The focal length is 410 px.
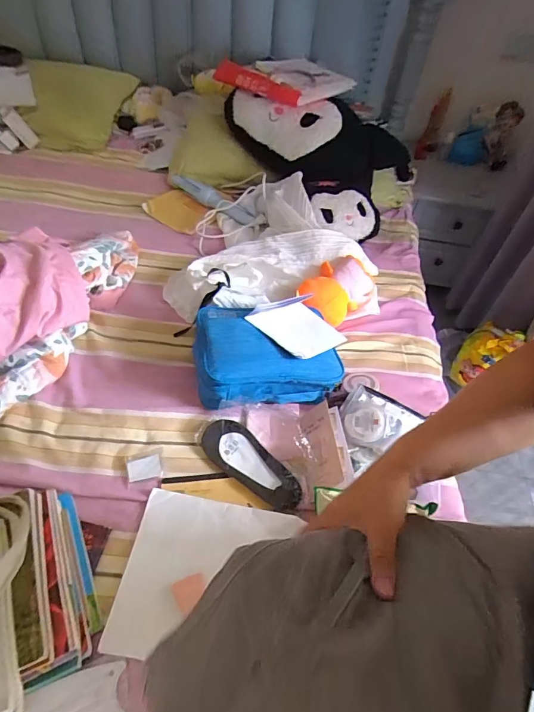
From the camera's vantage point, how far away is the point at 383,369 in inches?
35.23

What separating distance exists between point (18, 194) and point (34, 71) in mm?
405

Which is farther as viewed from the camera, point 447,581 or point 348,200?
point 348,200

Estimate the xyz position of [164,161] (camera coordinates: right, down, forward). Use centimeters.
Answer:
(-31.8, -60.2, 126.1)

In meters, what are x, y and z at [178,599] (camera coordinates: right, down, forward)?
(-0.125, 0.345, 0.578)

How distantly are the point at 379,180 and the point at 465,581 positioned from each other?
1.113 metres

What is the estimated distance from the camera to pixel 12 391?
0.727 metres

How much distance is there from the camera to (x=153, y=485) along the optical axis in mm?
682

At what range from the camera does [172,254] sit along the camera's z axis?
1.055 metres

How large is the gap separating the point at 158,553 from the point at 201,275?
0.580 m

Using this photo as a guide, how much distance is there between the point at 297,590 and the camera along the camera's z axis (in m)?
0.309

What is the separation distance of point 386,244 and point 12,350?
3.051 feet

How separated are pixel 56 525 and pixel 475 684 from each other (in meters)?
0.553

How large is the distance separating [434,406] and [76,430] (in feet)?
2.318

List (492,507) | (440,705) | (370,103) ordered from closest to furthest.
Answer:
(440,705)
(492,507)
(370,103)

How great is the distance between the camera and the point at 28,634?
0.476 m

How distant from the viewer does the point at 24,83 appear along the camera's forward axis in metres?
1.233

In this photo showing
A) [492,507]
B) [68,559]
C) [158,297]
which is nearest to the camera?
[68,559]

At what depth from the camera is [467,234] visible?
149.4 centimetres

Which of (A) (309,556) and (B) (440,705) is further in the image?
(A) (309,556)

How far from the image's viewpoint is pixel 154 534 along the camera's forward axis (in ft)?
2.018

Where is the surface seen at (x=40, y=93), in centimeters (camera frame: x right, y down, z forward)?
(-69.9, -80.8, 125.7)

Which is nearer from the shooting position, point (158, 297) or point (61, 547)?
point (61, 547)
